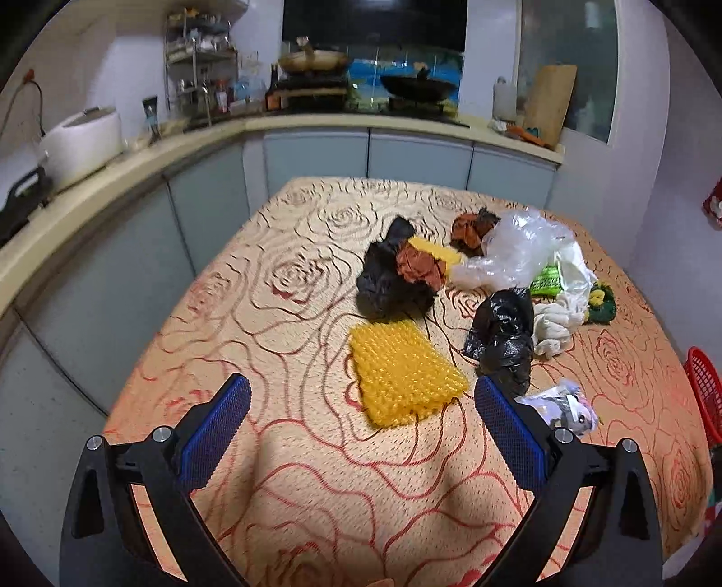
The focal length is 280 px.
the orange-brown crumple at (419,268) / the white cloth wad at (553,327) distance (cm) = 12.5
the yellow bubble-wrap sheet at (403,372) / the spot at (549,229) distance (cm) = 19.7
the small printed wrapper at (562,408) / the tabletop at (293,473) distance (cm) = 17.0
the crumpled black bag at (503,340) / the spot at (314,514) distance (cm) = 16.9
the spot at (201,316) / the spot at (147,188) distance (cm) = 39.7
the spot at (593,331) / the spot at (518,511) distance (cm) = 22.5
